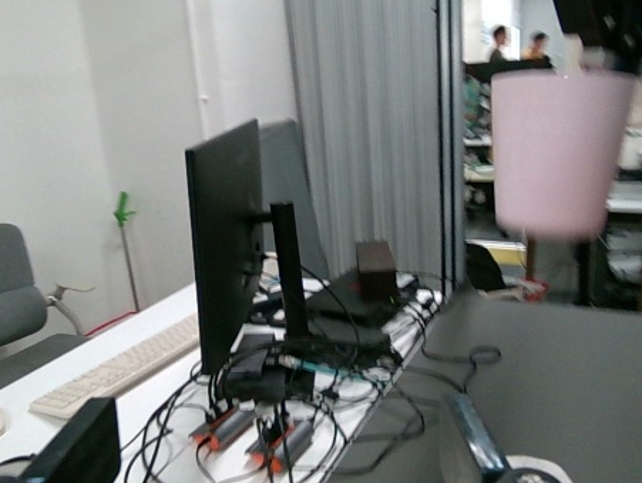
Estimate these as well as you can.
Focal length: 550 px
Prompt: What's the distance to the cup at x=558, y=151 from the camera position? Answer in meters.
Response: 0.32 m

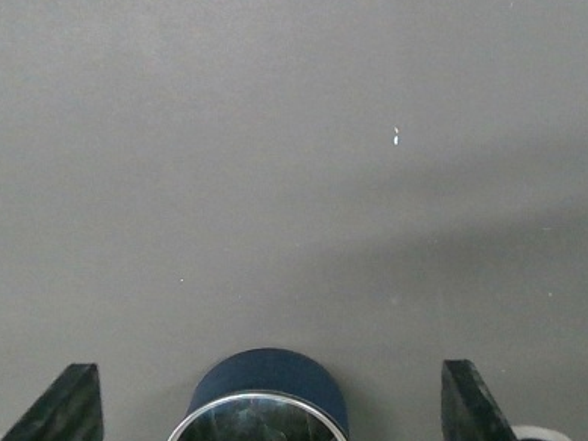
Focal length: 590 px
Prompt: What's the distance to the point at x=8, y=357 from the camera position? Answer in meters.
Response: 0.59 m

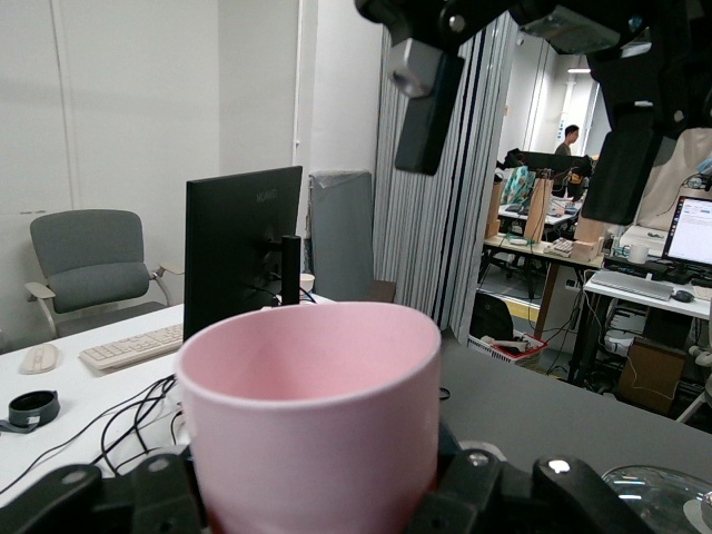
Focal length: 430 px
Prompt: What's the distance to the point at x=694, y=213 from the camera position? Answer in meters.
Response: 2.12 m

